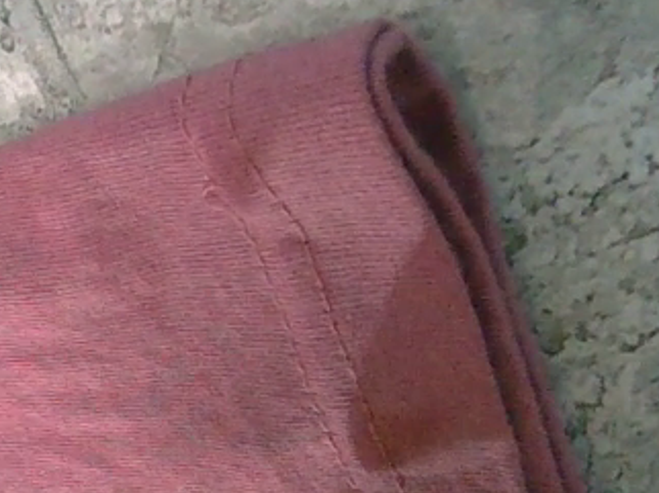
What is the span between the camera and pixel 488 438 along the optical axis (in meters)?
0.09

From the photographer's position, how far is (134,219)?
0.09m

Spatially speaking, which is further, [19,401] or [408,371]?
[19,401]

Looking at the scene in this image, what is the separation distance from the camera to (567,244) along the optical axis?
86 millimetres

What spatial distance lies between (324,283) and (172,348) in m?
0.02

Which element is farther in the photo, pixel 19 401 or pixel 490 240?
pixel 19 401

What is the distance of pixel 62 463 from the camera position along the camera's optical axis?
111 millimetres

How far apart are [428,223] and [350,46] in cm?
1.8

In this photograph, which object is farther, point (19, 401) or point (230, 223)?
point (19, 401)

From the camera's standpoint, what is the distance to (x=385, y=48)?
0.07 m

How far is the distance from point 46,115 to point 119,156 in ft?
0.07

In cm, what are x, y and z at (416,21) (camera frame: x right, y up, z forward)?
(0.9, 2.3, 8.4)

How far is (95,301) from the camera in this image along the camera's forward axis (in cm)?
9.7

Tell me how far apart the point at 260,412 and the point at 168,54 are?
44 millimetres

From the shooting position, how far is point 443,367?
0.279ft

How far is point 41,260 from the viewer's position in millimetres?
96

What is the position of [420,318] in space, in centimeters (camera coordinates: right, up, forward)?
(0.9, -0.7, 8.3)

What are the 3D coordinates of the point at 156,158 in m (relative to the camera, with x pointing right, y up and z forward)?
(-0.019, 0.010, 0.085)

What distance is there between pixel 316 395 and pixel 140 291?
24 mm

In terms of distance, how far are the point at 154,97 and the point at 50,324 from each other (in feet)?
0.12

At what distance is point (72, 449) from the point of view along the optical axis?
0.359ft
